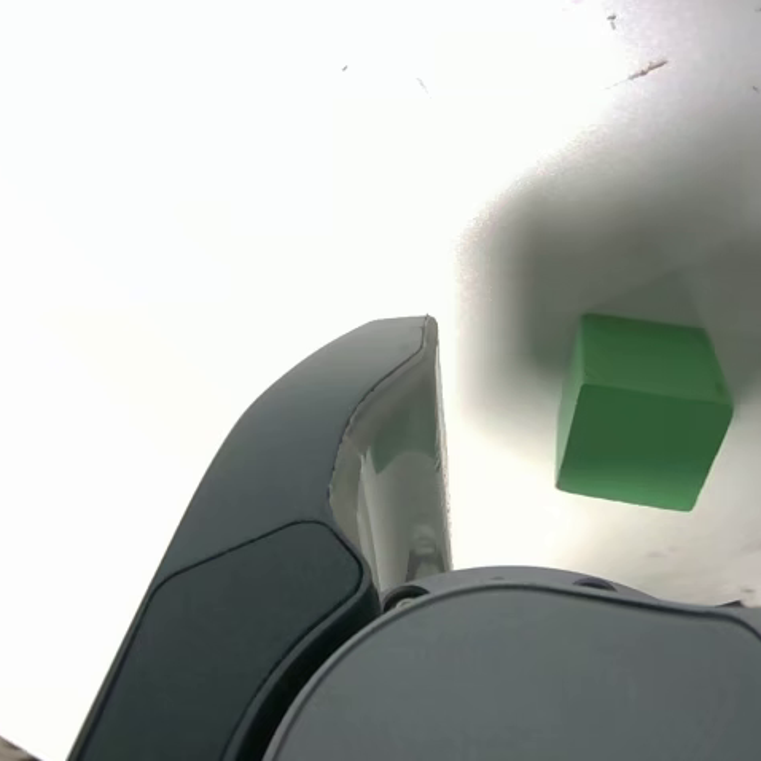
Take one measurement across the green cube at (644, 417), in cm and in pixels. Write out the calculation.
True span ≈ 5.6 cm
Edges: (630, 504), (660, 321)
Span in the image = √((660 - 630)² + (504 - 321)²) = 185 px
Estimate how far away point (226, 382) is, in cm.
23.9
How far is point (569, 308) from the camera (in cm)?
19.5
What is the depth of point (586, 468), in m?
0.177
